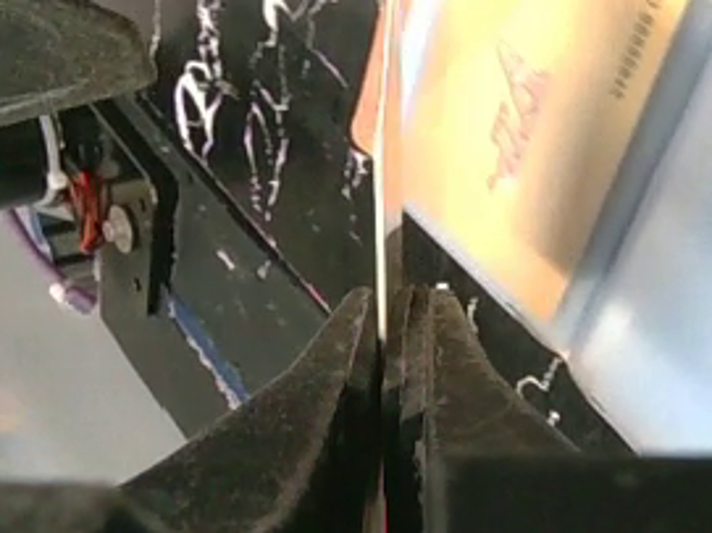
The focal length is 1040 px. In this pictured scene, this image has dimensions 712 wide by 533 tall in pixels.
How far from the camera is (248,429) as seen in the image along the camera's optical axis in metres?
0.092

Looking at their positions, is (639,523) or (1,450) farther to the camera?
(1,450)

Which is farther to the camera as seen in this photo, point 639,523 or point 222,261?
point 222,261

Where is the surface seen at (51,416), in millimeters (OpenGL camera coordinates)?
(-172, -84, -612)

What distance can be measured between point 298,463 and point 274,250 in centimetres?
26.0

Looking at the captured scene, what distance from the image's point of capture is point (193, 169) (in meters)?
0.373

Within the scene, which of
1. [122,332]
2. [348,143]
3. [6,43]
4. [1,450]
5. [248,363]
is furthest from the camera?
[1,450]

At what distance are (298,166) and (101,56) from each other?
14.4 cm

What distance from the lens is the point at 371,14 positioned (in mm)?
257

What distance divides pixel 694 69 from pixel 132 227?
28.3 cm

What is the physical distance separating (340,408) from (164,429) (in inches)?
14.72

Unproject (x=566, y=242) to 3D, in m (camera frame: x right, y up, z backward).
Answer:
(0.043, 0.005, -0.207)

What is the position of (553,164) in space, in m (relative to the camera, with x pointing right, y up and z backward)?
(0.039, 0.021, -0.204)

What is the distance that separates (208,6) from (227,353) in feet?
0.419

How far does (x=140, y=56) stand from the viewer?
0.167 m

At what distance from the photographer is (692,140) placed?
0.175 meters

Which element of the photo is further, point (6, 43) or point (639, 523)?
point (6, 43)

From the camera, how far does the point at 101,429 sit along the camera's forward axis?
535 millimetres

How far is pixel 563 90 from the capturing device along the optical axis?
19.6 centimetres

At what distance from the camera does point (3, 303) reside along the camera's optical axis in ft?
2.091

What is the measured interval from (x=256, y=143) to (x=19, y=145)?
0.481ft

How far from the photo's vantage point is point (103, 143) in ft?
1.384

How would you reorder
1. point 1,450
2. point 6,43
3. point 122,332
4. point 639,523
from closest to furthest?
point 639,523
point 6,43
point 122,332
point 1,450
